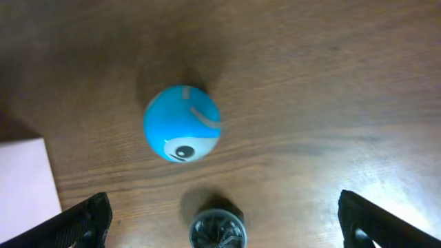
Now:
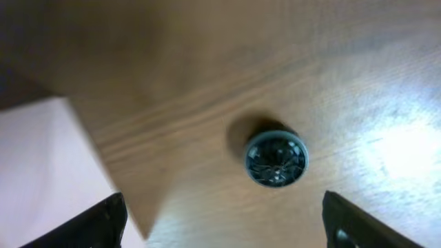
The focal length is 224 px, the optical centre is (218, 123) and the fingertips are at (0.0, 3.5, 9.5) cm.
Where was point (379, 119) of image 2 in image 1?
[314, 213]
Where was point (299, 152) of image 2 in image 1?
[238, 233]
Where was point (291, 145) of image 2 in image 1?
[232, 225]
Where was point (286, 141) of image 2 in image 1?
[228, 221]
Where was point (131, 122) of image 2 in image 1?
[97, 172]
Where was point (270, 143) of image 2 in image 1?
[214, 220]
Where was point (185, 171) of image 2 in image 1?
[138, 229]
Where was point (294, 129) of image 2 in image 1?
[240, 209]
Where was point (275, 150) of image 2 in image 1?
[217, 227]
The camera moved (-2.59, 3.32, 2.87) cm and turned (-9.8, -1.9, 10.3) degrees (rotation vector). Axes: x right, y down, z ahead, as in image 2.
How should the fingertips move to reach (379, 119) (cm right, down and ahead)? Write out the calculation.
Match in image 1: (314, 213)
Lens distortion: small
With the camera's turn undone = (314, 213) rotated by (9.8, 1.9, -10.3) degrees = (329, 154)
Shift in x = 329 − 379 = -50 px
Pixels from centre = 329 − 218 = 111 px
Depth = (focal length × move right − pixels from centre × move ahead) / shift = (224 × (-2.59) − 111 × 2.87) / (-50) = (-580.16 − 318.57) / (-50) = -898.73 / (-50) = 18.0 cm
Right of the camera ≈ 13.1 cm
Down from the camera ≈ -0.3 cm
Offset = (right, down, depth) − fingertips = (13.1, -0.3, 18.0) − (0.0, 3.5, 9.5) = (13.1, -3.8, 8.5) cm
Would the fingertips close on that exact spot? no
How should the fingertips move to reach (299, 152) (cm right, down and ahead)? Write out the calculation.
Match in image 1: (238, 233)
Lens distortion: small
With the camera's turn undone = (238, 233) rotated by (9.8, 1.9, -10.3) degrees = (259, 184)
Shift in x = 259 − 299 = -40 px
Pixels from centre = 259 − 218 = 41 px
Depth = (focal length × move right − pixels from centre × move ahead) / shift = (224 × (-2.59) − 41 × 2.87) / (-40) = (-580.16 − 117.67) / (-40) = -697.83 / (-40) = 17.4 cm
Right of the camera = (x − centre x) × depth / focal length = (299 − 218) × 17.4 / 224 = 6.3 cm
Down from the camera = (y − centre y) × depth / focal length = (152 − 123) × 17.4 / 224 = 2.3 cm
Offset = (right, down, depth) − fingertips = (6.3, 2.3, 17.4) − (0.0, 3.5, 9.5) = (6.3, -1.2, 7.9) cm
Would the fingertips close on that exact spot? no
